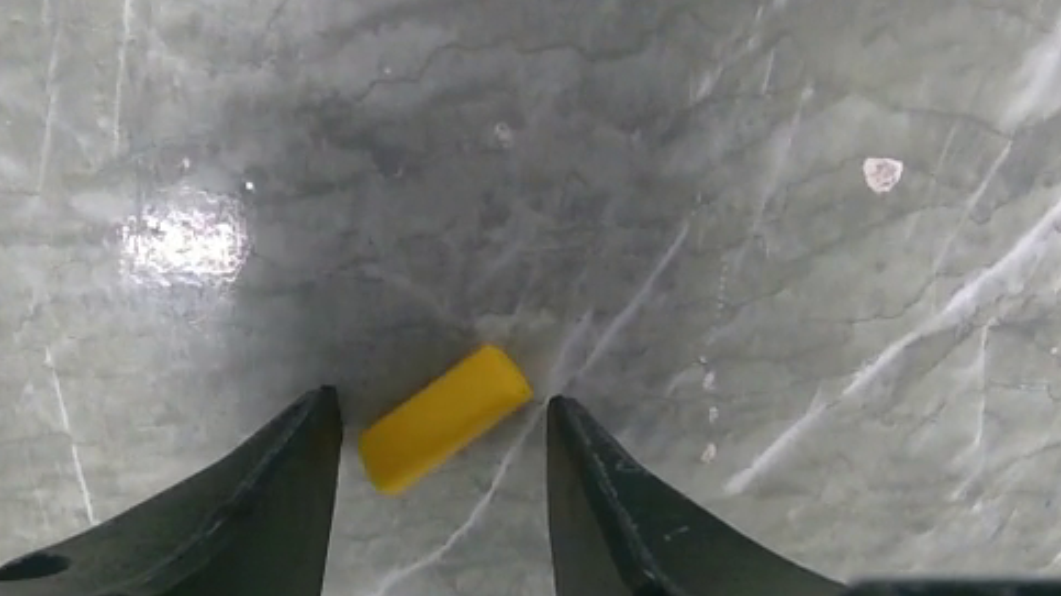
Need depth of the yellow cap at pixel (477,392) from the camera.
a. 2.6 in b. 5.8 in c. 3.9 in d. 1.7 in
b
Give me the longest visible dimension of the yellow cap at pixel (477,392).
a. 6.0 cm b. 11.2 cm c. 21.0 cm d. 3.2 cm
d
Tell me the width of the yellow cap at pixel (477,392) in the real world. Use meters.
0.012 m
